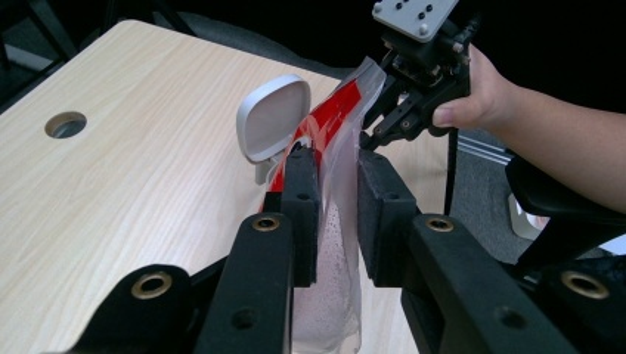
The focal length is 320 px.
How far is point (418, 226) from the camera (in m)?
0.076
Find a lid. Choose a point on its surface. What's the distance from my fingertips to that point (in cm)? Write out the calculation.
Where the fingertips would meet: at (341, 182), depth ~ 11.2 cm
Lid: at (275, 106), depth ~ 27.2 cm
Forward = object depth - fingertip depth = 27.2 - 11.2 = 16.0 cm
Right of the fingertips ~ -4.1 cm
Down from the fingertips ~ -6.2 cm
Straight-line distance = sqrt(forward**2 + right**2 + down**2) = sqrt(16.0**2 + (-4.1)**2 + (-6.2)**2) = 17.6 cm
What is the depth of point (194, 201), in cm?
38.6
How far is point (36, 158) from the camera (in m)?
0.394
